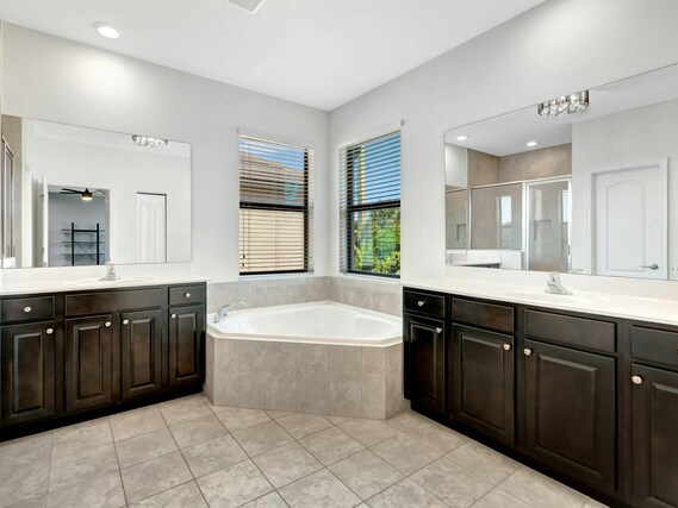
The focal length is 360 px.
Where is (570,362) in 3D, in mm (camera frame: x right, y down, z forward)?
(1109, 522, 1788)

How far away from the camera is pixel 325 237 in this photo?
4005mm

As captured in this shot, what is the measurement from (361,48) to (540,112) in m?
1.34

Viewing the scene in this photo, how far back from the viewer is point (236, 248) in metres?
3.39

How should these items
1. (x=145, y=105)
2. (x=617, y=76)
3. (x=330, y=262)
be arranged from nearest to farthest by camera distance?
1. (x=617, y=76)
2. (x=145, y=105)
3. (x=330, y=262)

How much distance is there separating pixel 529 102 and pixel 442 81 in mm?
750

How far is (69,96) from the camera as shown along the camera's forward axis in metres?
2.59

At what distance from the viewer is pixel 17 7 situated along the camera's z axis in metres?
2.20

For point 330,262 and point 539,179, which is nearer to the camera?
point 539,179

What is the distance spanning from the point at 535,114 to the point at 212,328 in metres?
2.72

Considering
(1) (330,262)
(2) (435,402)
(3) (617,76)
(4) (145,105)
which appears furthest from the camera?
(1) (330,262)

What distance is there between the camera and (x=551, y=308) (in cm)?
185

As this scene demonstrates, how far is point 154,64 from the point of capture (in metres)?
2.94

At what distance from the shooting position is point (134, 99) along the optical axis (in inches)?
112

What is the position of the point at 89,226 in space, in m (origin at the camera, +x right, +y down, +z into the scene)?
(-1.87, -0.21, 2.63)

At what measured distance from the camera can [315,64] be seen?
2.99 m

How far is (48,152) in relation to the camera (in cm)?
254

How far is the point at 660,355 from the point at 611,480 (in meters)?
0.62

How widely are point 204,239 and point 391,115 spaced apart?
202cm

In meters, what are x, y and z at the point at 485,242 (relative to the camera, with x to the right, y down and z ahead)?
(1.04, -0.08, 2.63)

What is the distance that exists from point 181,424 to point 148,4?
2693 mm

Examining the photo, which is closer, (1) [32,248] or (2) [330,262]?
(1) [32,248]

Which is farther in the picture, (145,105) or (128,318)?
(145,105)
